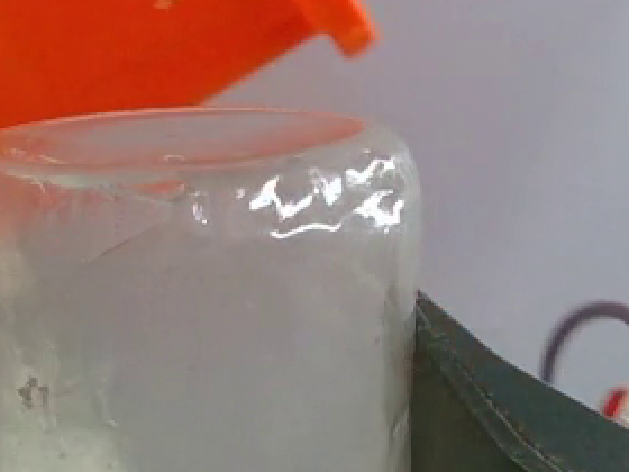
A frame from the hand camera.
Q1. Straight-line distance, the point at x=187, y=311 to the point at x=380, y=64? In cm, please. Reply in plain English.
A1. The point at x=187, y=311 and the point at x=380, y=64 sit about 73.3 cm from each other.

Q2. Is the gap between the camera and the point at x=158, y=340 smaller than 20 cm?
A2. yes

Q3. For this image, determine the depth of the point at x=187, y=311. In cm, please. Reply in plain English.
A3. The point at x=187, y=311 is at a depth of 11.1 cm.

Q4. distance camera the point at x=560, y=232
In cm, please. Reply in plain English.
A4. The point at x=560, y=232 appears at a camera distance of 80.1 cm.

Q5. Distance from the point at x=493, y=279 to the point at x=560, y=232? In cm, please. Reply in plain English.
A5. Taking depth into account, the point at x=560, y=232 and the point at x=493, y=279 are 7.2 cm apart.

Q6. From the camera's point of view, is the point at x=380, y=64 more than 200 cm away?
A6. no

